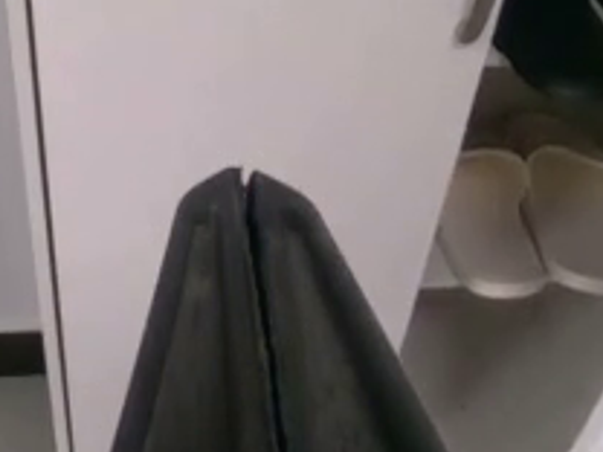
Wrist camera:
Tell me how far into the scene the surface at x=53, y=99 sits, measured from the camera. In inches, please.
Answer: 18.1
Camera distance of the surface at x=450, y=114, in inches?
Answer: 20.1
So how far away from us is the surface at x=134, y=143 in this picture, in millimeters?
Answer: 487
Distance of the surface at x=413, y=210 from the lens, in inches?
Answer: 21.8
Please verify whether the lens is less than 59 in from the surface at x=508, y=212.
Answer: Yes.
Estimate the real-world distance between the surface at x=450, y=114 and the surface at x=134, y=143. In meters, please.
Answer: 0.166
